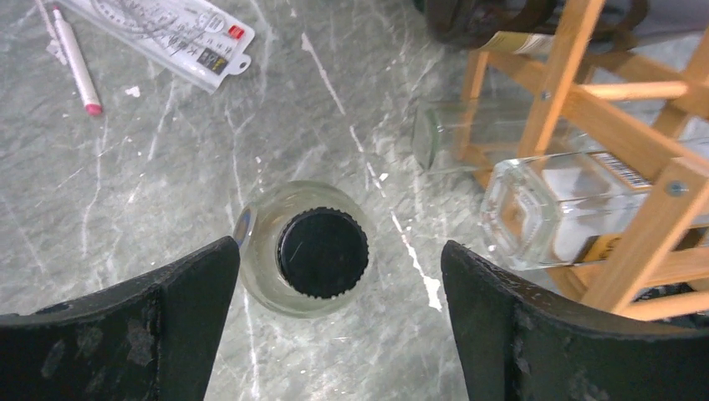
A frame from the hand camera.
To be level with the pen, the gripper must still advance 0.21 meters.
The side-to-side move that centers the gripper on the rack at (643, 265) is 0.16 meters to the right.
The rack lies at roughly 0.19 meters from the camera.
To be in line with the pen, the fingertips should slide 0.24 meters to the left.
